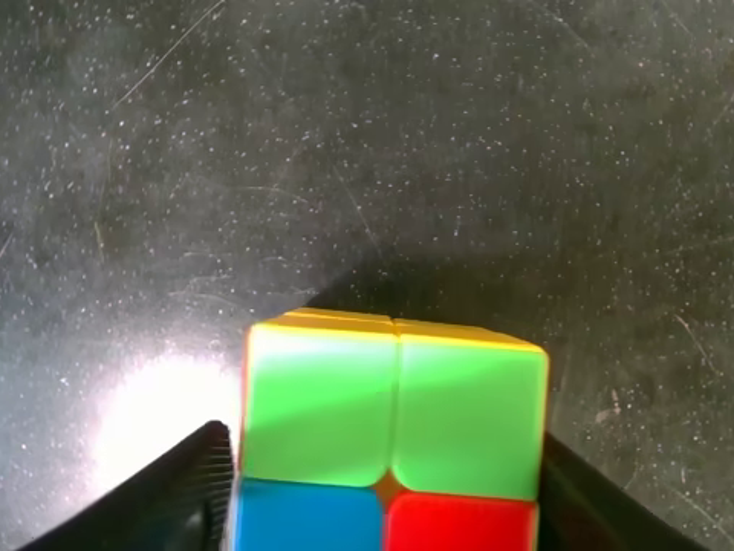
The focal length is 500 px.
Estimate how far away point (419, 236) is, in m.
0.127
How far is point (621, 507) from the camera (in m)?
0.068
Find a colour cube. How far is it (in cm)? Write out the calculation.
Location: (395, 404)
Edges: (242, 427), (541, 446)
Size in pixels = sqrt((541 - 242)**2 + (446 - 427)**2) = 300 px
Actual size ~ 4.9 cm
Depth = focal length * actual size / size in pixels = 500 * 4.9 / 300 = 8.2 cm
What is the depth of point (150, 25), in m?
0.124
